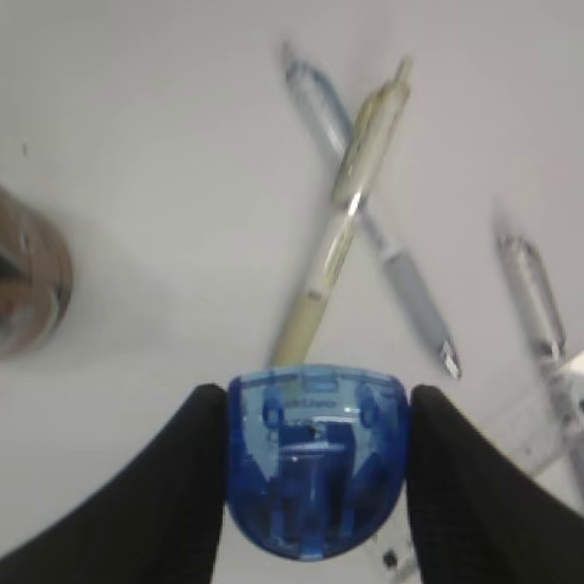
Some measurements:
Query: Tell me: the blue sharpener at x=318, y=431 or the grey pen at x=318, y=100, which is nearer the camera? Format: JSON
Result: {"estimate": "blue sharpener"}
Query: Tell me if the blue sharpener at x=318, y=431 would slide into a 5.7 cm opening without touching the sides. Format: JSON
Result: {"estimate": true}
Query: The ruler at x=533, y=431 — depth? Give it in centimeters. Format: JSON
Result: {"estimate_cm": 25.3}
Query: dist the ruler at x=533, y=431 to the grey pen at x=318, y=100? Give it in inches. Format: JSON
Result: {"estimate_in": 6.5}
